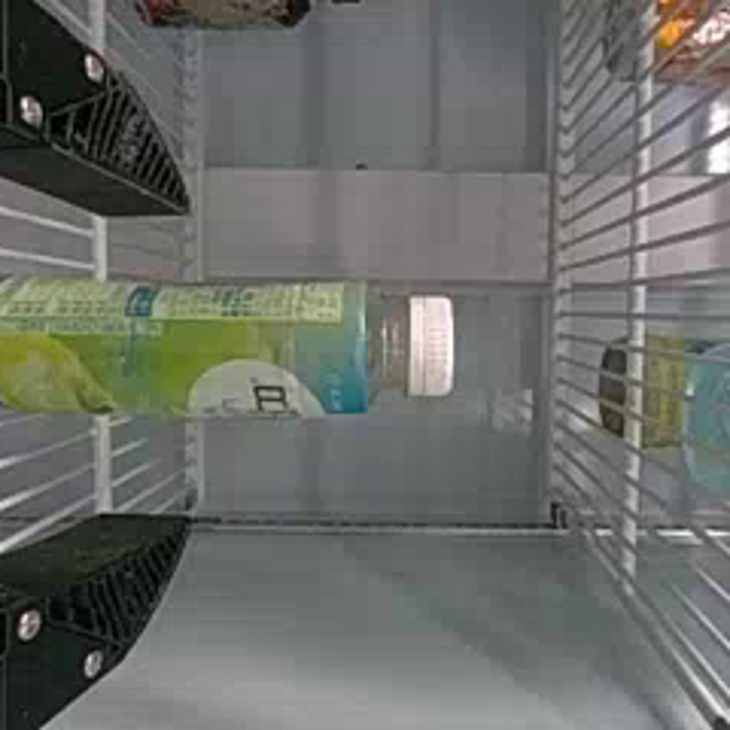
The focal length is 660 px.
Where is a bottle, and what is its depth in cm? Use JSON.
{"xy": [269, 351], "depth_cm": 24.3}
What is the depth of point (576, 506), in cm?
47.8
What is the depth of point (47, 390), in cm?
24.9
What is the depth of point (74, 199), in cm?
17.7
